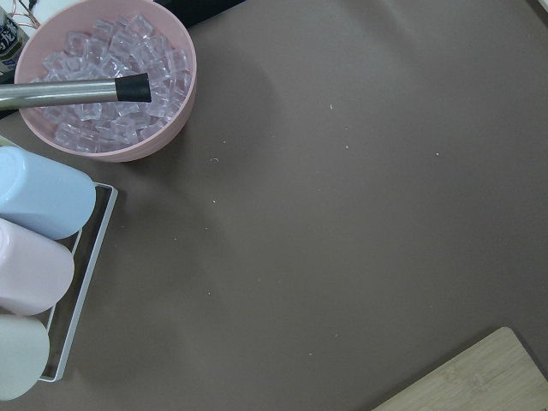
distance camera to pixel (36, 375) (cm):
35.7
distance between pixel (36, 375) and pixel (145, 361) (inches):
4.5
